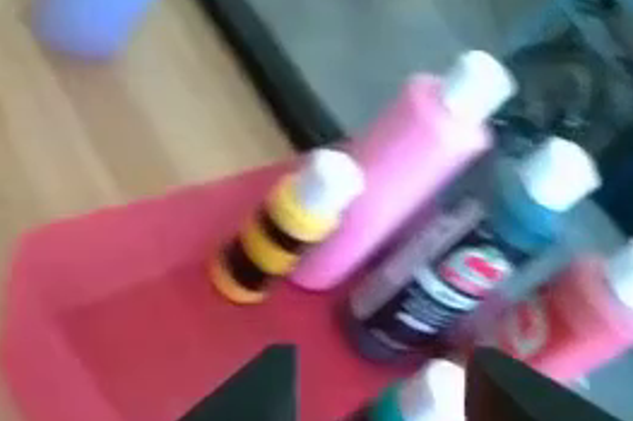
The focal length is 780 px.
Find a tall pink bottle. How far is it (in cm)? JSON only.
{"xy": [424, 140], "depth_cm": 37.8}
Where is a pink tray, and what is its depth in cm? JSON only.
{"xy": [123, 338], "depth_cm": 37.1}
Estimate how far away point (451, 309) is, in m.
0.411
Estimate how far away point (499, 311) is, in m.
0.419
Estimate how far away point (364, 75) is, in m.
2.462
